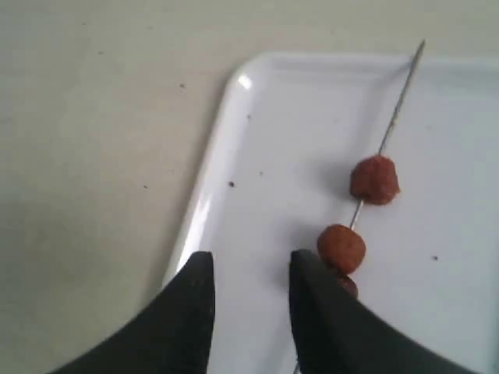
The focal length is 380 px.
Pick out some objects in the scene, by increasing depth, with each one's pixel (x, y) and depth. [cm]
reddish brown ball: [342, 248]; 19.7 cm
reddish brown ball: [374, 179]; 20.5 cm
thin skewer: [415, 61]; 23.3 cm
white tray: [290, 130]; 24.9 cm

